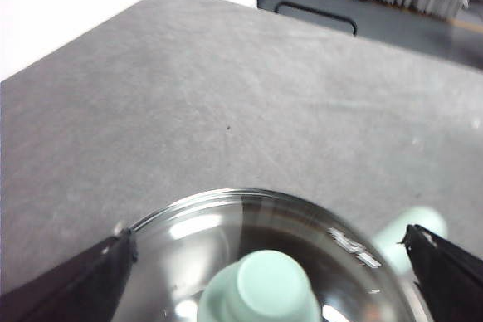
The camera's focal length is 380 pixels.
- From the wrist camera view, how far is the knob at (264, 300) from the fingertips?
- 2.6 centimeters away.
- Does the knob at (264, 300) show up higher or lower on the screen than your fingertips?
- In the photo, the knob at (264, 300) appears lower than the fingertips.
